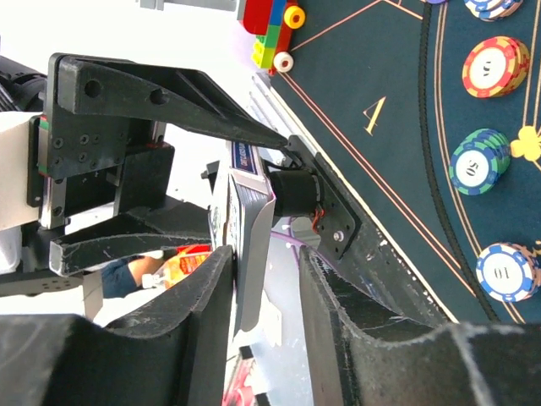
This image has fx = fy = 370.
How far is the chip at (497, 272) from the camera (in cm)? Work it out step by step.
Real size ~ 3.8 cm
Edge pixels: (476, 272), (534, 272)
Size in the image = 534 - 476 = 58 px
Distance = focal length * real size / size in the image = 370 * 3.8 / 58 = 24.2 cm
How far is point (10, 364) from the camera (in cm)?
3.1
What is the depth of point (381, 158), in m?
0.392
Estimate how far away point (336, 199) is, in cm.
46.5
